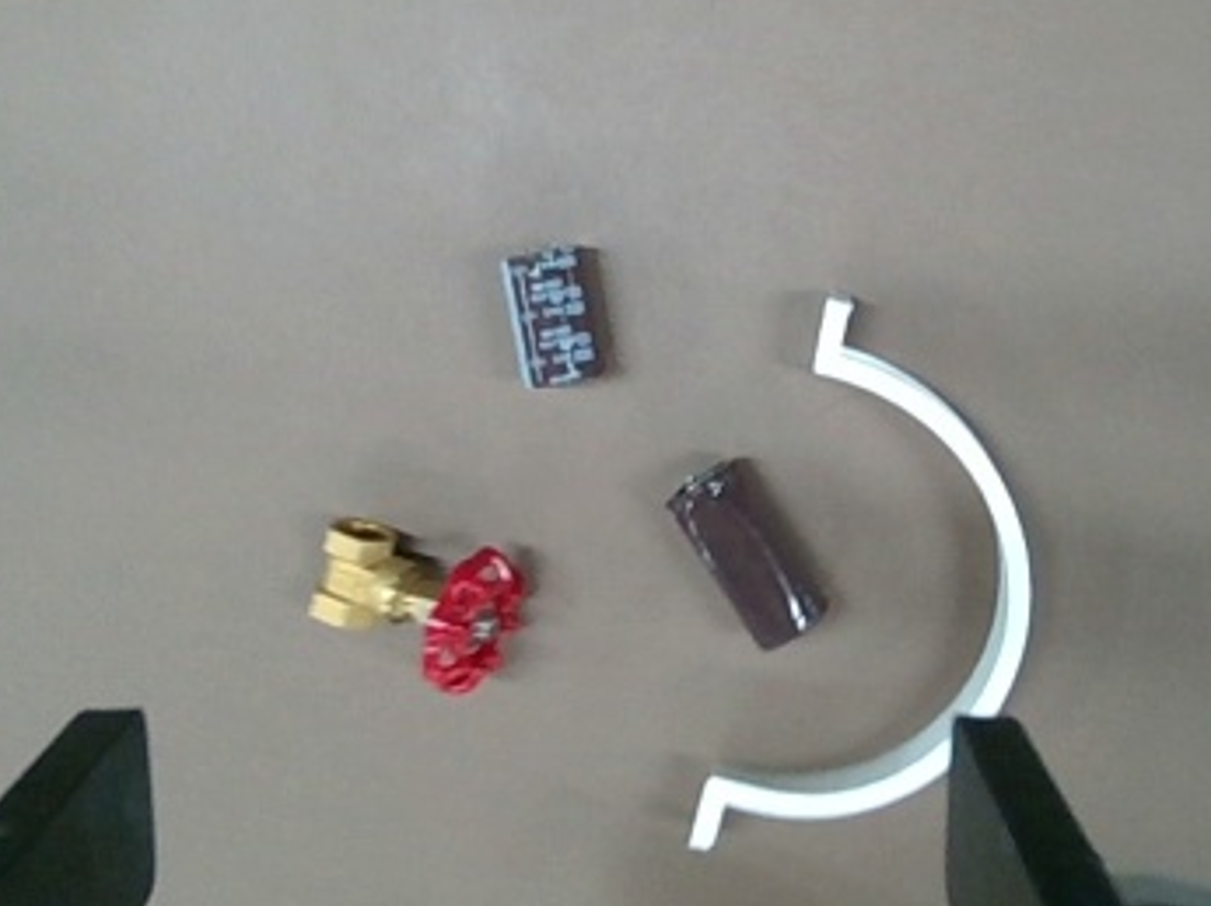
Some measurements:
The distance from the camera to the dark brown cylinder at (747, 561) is 45.8 centimeters.
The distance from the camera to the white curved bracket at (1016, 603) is 45.3 centimeters.
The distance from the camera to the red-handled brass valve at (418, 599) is 48.0 centimeters.
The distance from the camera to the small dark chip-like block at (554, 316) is 46.8 centimeters.
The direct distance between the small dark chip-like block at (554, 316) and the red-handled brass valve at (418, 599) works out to 11.3 centimeters.
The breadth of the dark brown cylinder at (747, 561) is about 3.0 centimeters.
